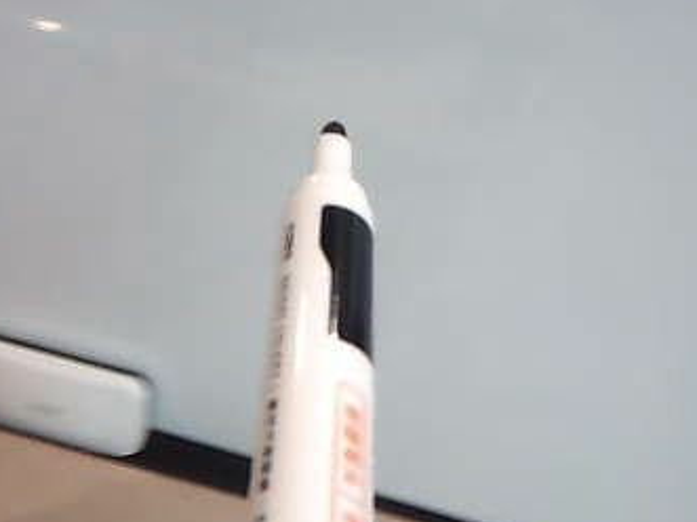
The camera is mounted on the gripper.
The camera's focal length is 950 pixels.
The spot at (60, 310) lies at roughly 65.6 centimetres from the camera.
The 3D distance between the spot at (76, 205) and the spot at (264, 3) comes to 18.4 centimetres.
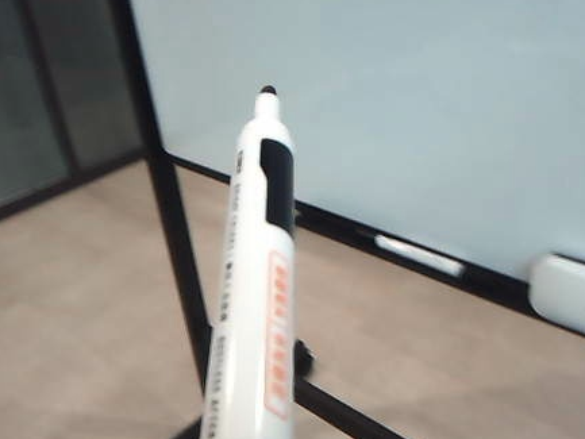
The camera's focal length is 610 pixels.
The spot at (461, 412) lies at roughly 133.2 centimetres from the camera.
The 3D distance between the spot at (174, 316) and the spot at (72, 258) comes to 57.6 centimetres.
